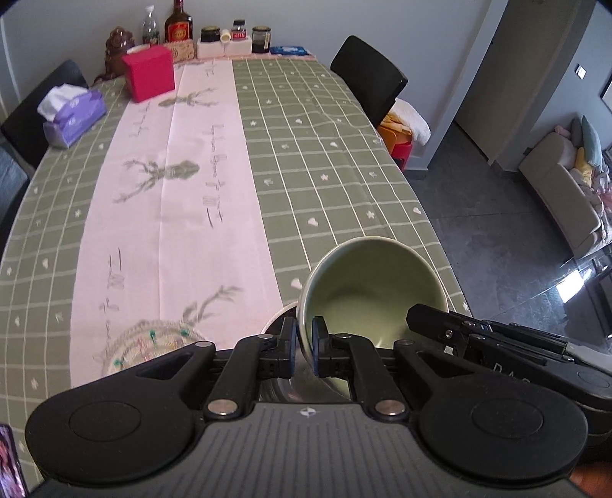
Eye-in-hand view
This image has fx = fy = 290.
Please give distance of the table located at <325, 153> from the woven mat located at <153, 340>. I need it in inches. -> 17.2 inches
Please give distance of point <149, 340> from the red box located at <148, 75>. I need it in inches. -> 24.9 inches
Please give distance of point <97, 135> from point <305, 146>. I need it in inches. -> 19.1 inches
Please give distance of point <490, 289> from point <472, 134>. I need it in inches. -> 66.0 inches
